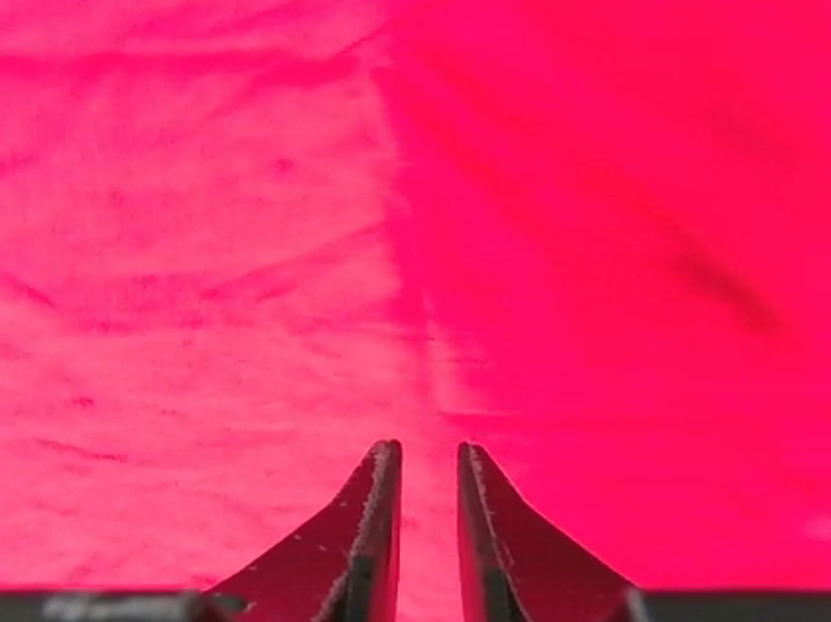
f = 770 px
How far must the jaws travel forward to reach the level of the pink cloth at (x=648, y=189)?
[a] 3.0 inches
[b] 1.7 inches
[c] 0.6 inches
[d] 1.0 inches
a
Need the left-right offset of the pink cloth wrt the fingertips.
[a] 2.2 inches to the left
[b] 2.2 inches to the right
b
